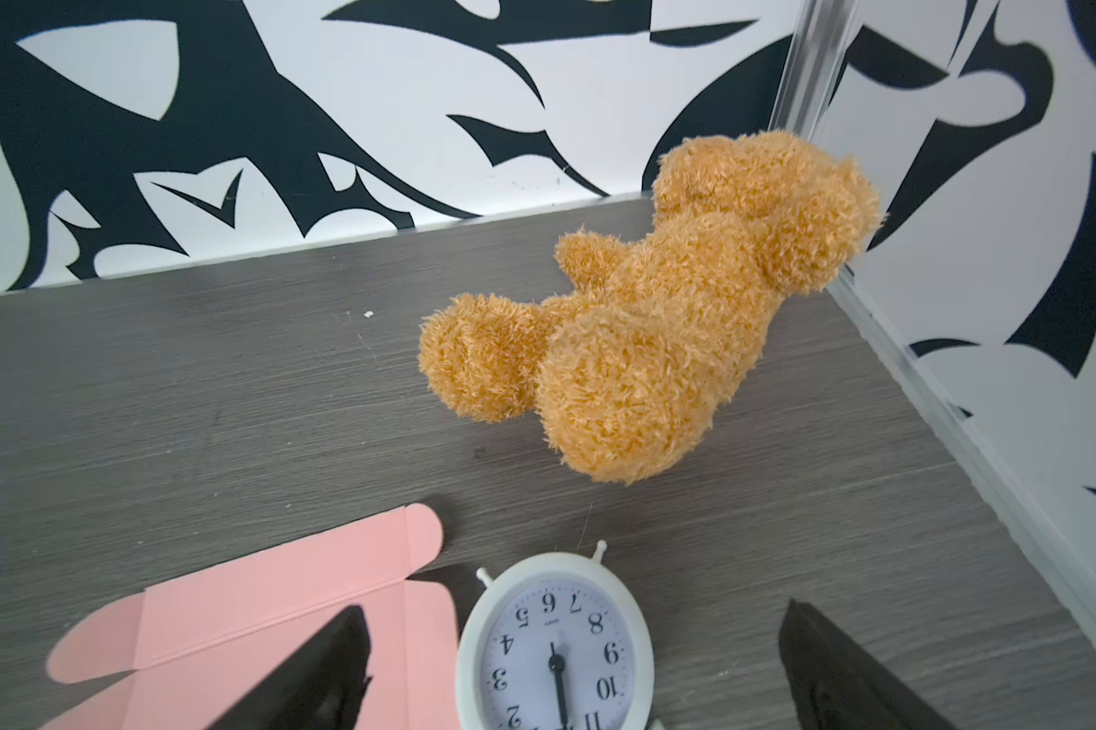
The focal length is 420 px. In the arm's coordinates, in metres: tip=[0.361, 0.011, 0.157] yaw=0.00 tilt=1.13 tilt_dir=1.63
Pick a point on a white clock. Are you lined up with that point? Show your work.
White clock: pixel (553, 669)
Spot straight below the gripper: (603, 674)
Gap right in the image: about -0.022 m
Gap up in the image: about 0.003 m
Image right, in the arm's axes = (cos(yaw), sin(yaw)) = (cos(0.00), sin(0.00)) = (1.000, 0.000)
Image up, in the arm's axes = (-sin(yaw), cos(yaw)) = (0.000, 1.000)
Move = gap right * image right + gap up * image up = -0.022 * (1.000, 0.000) + 0.003 * (0.000, 1.000) = (-0.022, 0.003) m
Target = tip + move = (0.361, 0.011) + (-0.022, 0.003) = (0.339, 0.014) m
Distance to move = sqrt((-0.022)^2 + 0.003^2) = 0.022 m
Lined up (within 0.02 m)? 0.022 >= 0.02, so no
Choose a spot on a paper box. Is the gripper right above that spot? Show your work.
Paper box: pixel (208, 629)
Spot straight below the gripper: (603, 674)
Gap right in the image: about -0.218 m
Gap up in the image: about 0.025 m
Image right, in the arm's axes = (cos(yaw), sin(yaw)) = (cos(0.00), sin(0.00)) = (1.000, 0.000)
Image up, in the arm's axes = (-sin(yaw), cos(yaw)) = (0.000, 1.000)
Move = gap right * image right + gap up * image up = -0.218 * (1.000, 0.000) + 0.025 * (0.000, 1.000) = (-0.218, 0.025) m
Target = tip + move = (0.361, 0.011) + (-0.218, 0.025) = (0.143, 0.036) m
Distance to move = sqrt((-0.218)^2 + 0.025^2) = 0.219 m
Lined up (within 0.02 m)? 0.219 >= 0.02, so no
